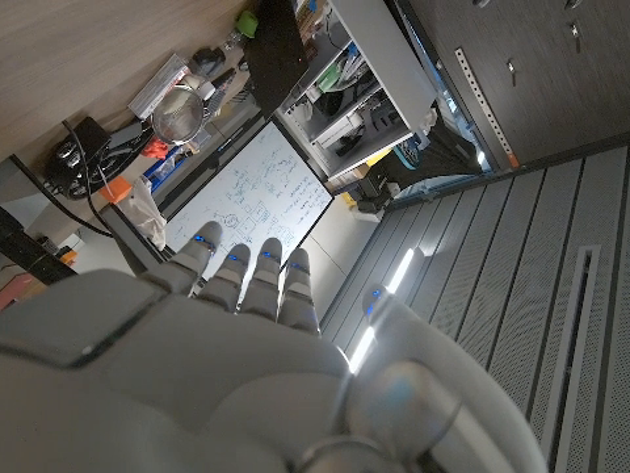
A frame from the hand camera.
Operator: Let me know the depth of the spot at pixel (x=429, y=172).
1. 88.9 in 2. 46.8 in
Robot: 1. 88.9 in
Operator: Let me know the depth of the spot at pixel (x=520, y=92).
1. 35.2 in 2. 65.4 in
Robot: 2. 65.4 in
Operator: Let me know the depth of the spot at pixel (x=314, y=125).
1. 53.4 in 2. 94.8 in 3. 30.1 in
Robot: 2. 94.8 in
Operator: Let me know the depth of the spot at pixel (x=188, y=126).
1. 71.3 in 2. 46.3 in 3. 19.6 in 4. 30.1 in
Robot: 4. 30.1 in
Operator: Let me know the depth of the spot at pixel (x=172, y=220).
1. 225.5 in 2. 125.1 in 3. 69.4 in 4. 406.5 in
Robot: 3. 69.4 in
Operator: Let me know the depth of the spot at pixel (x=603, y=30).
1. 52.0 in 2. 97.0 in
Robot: 1. 52.0 in
